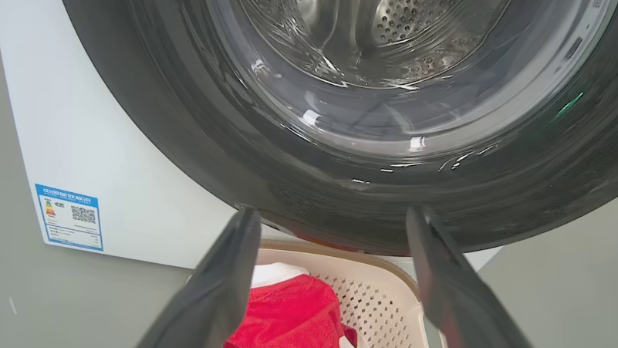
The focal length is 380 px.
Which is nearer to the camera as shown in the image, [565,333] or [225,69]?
[225,69]

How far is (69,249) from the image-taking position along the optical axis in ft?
1.81

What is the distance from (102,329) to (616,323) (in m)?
0.94

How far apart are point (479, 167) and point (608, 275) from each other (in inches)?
30.76

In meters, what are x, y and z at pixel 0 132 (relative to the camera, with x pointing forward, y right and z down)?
(0.642, -0.499, -0.068)

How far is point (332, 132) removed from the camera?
14.72 inches

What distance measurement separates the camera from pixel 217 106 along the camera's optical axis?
33.3 cm

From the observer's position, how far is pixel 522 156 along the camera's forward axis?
0.34 meters

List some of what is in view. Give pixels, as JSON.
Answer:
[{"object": "perforated steel drum", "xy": [408, 14]}]

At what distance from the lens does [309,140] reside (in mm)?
362

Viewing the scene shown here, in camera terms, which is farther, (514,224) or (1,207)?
(1,207)

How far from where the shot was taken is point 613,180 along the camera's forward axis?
0.980 feet

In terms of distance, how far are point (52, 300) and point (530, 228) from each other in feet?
1.83

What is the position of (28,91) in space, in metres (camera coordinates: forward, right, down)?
(0.368, -0.262, -0.078)

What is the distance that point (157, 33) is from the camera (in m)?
0.29

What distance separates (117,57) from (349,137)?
0.21 metres

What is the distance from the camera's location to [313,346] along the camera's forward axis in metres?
0.41

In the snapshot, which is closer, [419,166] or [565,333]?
[419,166]
